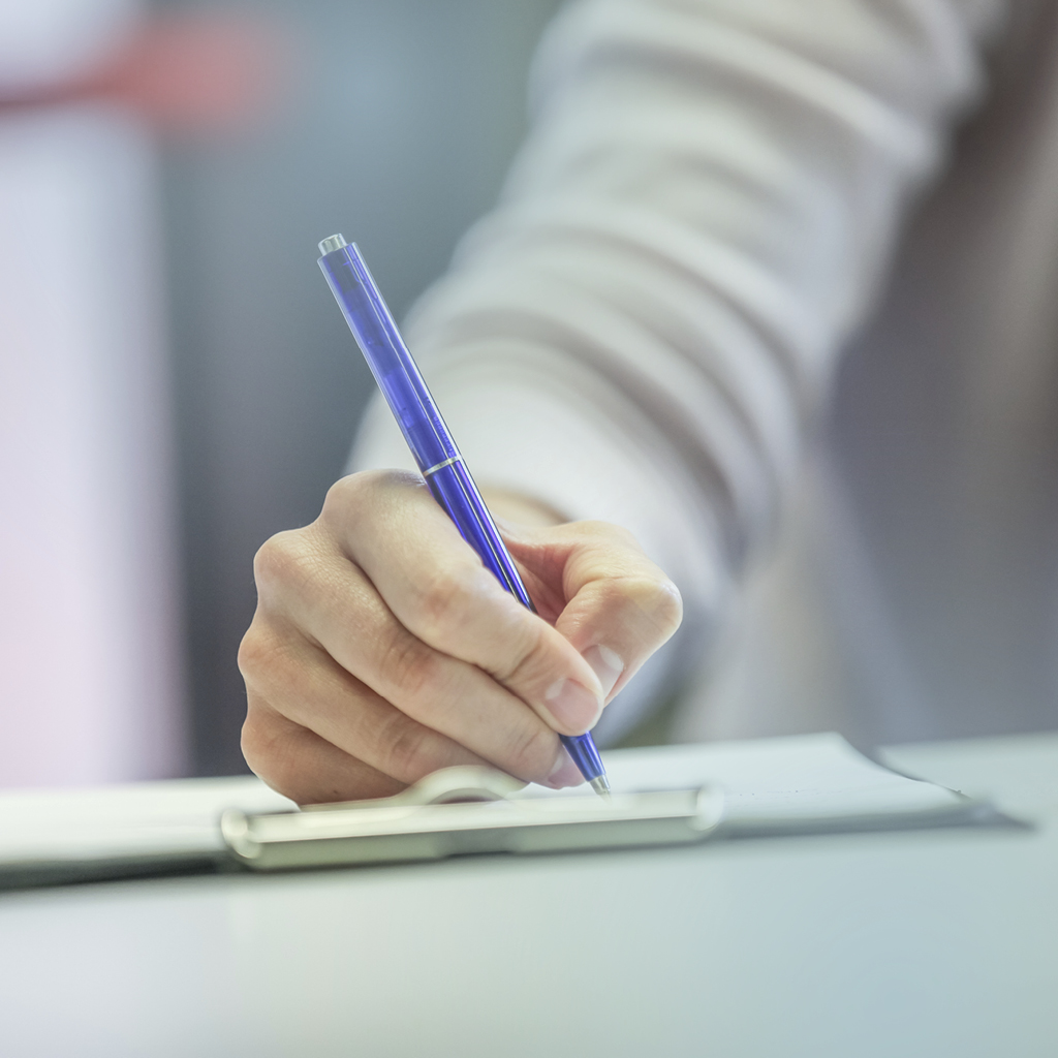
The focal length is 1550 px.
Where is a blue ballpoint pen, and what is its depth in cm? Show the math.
Position in the image: (430, 438)
Edge pixels: (328, 239), (608, 789)
Apparent size = √((608 − 328)² + (789 − 239)²) = 617 px
Real size ≈ 13.0 cm
Depth = focal length × real size / apparent size = 1550 × 13.0 / 617 = 32.7 cm
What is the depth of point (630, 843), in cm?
28.6
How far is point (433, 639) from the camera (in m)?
0.32
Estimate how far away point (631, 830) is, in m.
0.29
